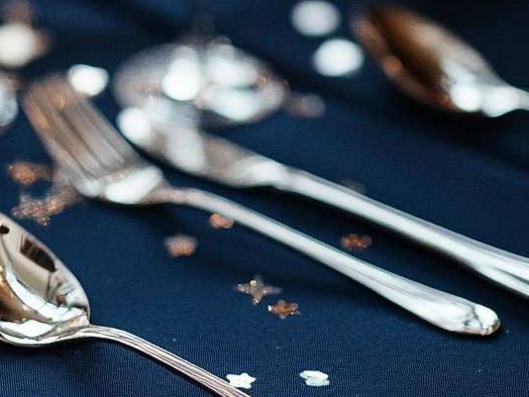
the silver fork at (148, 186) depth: 68.0 cm
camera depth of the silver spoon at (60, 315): 61.9 cm
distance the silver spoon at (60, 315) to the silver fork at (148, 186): 8.0 cm
